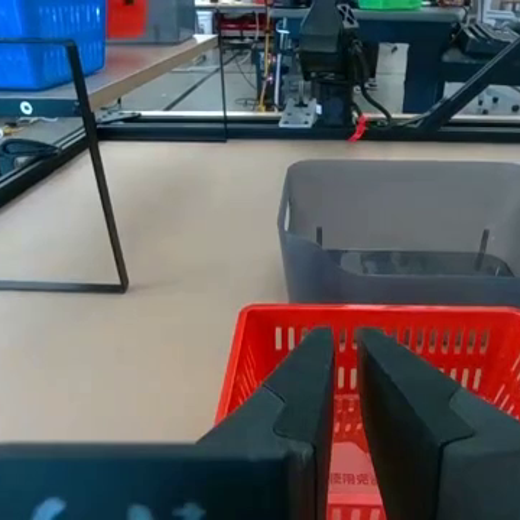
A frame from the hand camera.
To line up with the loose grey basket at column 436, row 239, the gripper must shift right.
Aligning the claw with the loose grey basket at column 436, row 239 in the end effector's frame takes 11cm right and 7cm down.
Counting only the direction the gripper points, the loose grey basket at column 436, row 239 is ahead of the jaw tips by 31cm.
